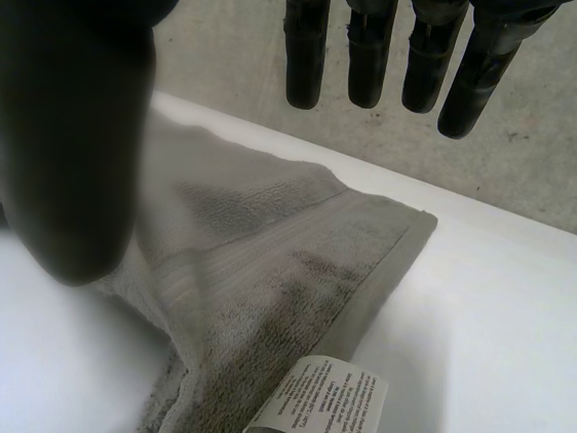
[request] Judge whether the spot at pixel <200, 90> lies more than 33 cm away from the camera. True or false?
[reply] true
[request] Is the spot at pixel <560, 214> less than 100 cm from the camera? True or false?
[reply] true
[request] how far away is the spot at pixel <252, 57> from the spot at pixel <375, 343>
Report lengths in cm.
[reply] 60.7 cm
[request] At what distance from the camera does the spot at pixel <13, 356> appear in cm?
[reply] 18.2 cm
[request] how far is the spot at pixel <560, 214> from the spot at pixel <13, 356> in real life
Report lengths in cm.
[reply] 66.7 cm
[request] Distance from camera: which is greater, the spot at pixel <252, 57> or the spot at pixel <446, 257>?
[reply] the spot at pixel <252, 57>
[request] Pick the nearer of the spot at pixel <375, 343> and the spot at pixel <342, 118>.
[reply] the spot at pixel <375, 343>
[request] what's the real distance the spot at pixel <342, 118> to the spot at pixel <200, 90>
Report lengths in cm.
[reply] 28.4 cm
